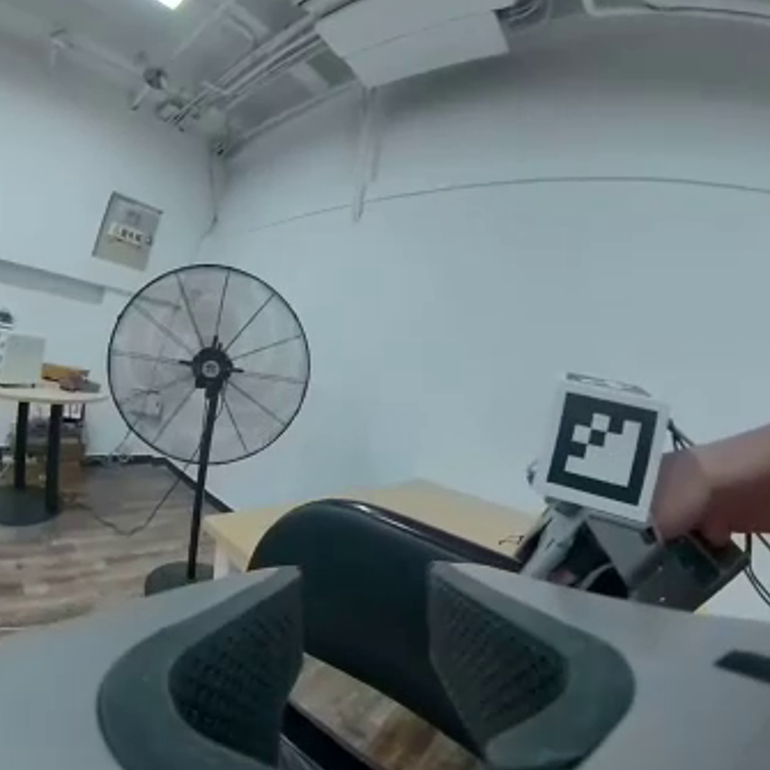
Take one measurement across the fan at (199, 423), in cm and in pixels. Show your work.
Real span ≈ 66.9 cm
Endpoints: (137, 435), (300, 406)
Span in pixels = √((300 − 137)² + (435 − 406)²) = 166 px
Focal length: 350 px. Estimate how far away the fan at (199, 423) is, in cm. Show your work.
Depth = focal length × real span / span in pixels = 350 × 66.9 / 166 = 141.1 cm
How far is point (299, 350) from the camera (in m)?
1.401
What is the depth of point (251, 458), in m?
2.254
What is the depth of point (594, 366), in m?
1.191
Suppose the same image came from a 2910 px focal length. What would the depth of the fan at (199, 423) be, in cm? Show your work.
Depth = focal length × real span / span in pixels = 2910 × 66.9 / 166 = 1172.8 cm
